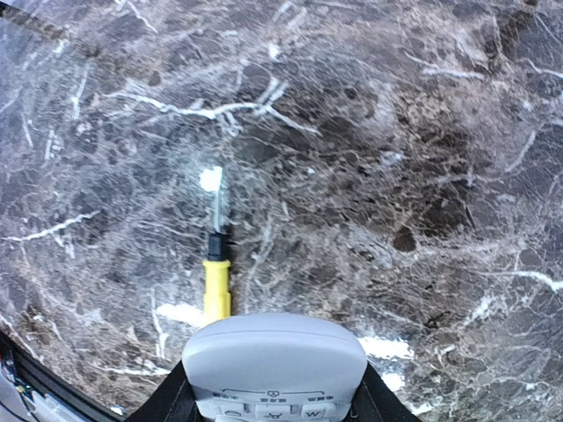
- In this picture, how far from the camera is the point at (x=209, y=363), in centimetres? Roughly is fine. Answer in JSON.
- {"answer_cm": 7}
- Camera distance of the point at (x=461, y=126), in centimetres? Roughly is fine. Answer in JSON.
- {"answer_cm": 17}
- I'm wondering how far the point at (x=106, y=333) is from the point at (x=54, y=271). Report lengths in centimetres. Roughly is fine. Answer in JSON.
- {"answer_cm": 11}
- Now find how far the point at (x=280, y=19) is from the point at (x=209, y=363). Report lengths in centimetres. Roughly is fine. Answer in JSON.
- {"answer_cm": 24}
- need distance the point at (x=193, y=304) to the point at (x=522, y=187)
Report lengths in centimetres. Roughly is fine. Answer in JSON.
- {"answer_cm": 27}
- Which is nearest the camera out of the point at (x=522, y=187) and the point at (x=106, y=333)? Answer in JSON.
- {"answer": "point at (x=522, y=187)"}
